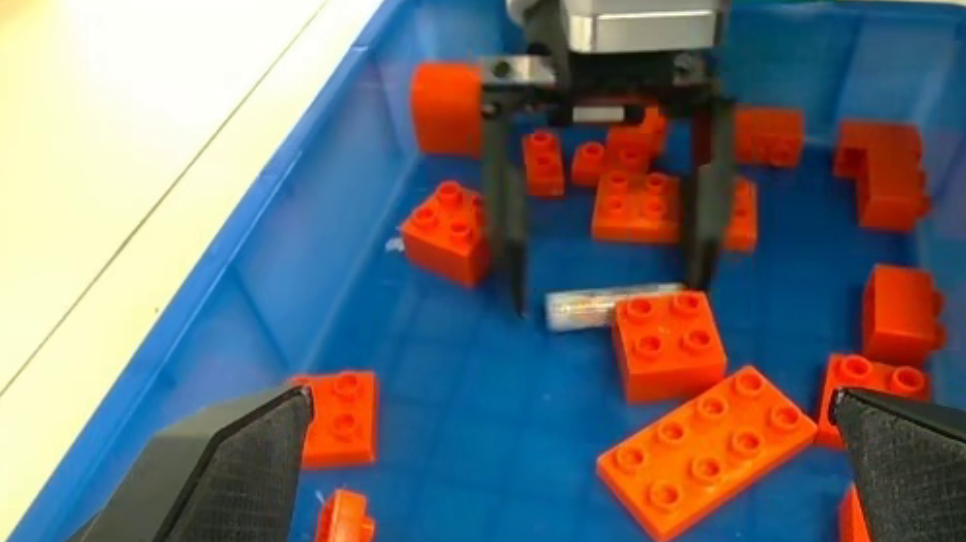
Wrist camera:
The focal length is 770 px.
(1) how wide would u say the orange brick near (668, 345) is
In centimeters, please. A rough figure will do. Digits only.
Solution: 3
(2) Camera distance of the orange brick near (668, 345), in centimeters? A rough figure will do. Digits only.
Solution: 24
